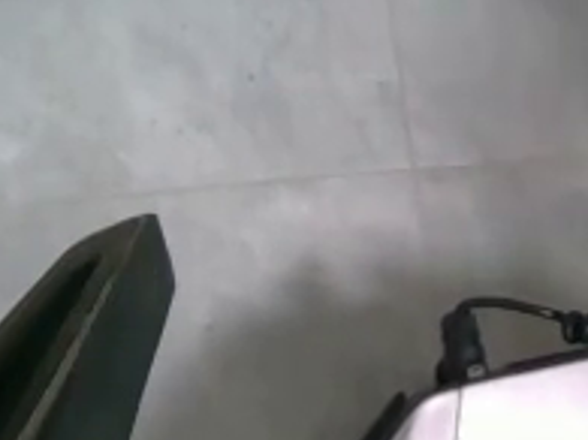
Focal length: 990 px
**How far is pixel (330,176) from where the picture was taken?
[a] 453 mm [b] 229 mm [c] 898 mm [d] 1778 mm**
c

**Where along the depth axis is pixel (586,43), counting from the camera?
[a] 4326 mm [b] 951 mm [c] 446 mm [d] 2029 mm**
b

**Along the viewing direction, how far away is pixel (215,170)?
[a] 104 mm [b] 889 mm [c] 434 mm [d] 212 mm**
b

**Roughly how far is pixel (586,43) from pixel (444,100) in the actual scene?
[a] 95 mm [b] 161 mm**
b

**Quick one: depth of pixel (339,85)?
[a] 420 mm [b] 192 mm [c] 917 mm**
c

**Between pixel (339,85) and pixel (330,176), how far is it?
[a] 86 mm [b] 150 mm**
a

